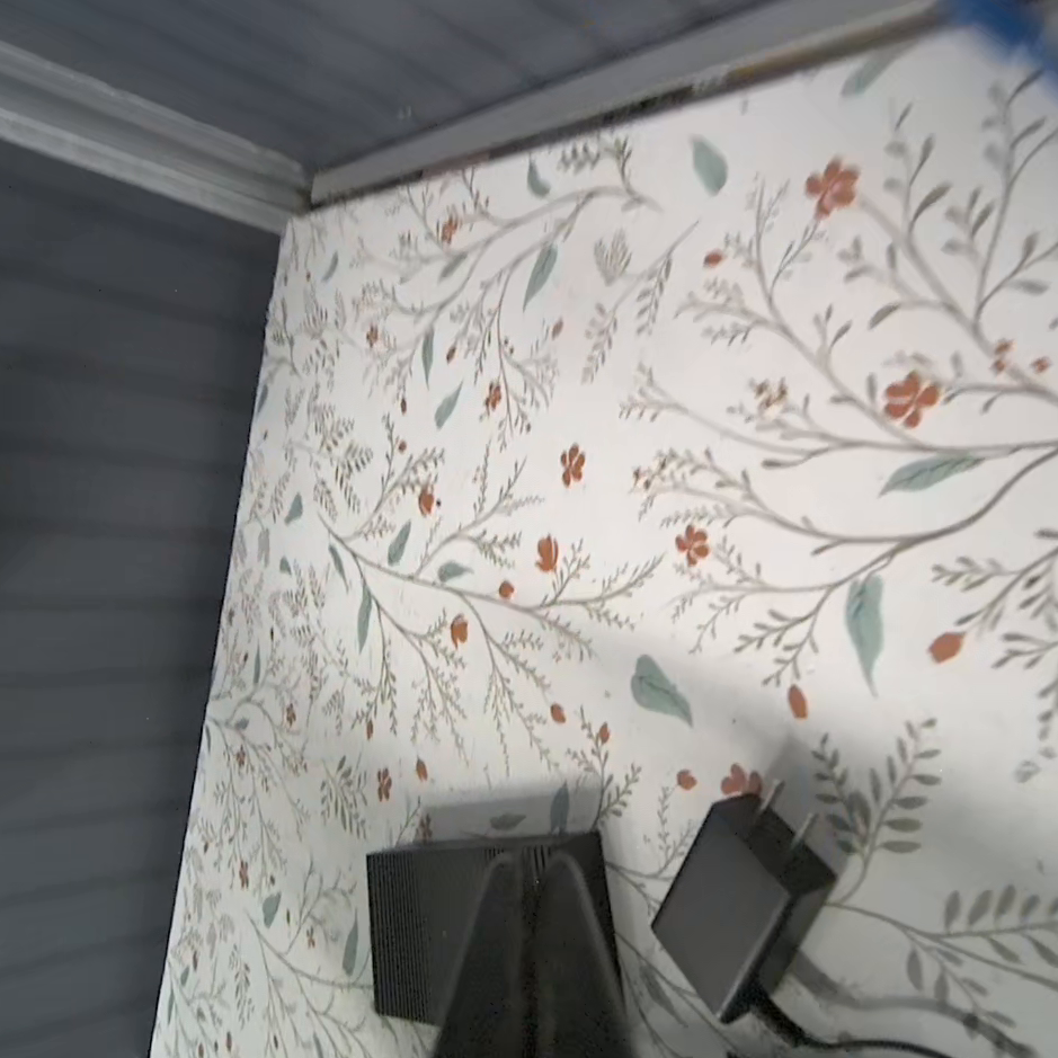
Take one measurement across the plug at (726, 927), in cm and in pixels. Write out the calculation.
True span ≈ 5.6 cm
Edges: (693, 989), (785, 822)
Span in the image = √((785 − 693)² + (989 − 822)²) = 191 px
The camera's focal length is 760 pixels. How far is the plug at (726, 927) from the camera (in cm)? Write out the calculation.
Depth = focal length × true span ÷ span in the image = 760 × 5.6 ÷ 191 = 22.3 cm
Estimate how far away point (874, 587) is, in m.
0.232
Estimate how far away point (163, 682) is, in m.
0.657
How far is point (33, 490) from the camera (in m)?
0.581
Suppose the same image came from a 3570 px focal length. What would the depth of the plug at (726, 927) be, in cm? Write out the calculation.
Depth = focal length × true span ÷ span in the image = 3570 × 5.6 ÷ 191 = 104.7 cm
